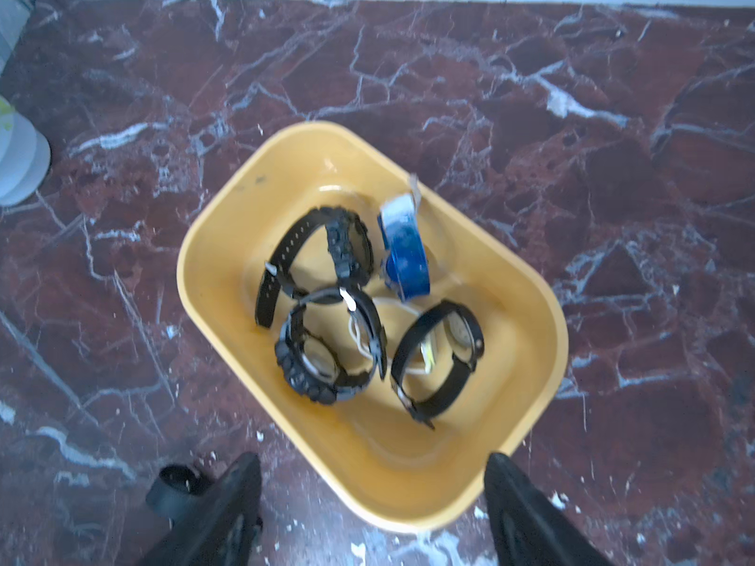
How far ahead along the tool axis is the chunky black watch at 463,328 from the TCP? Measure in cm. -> Close to 12.0 centimetres.
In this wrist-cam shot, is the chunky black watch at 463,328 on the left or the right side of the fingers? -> Pretty sure it's right.
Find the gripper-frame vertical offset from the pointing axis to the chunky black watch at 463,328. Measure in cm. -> It's 3.4 centimetres down in the gripper's frame.
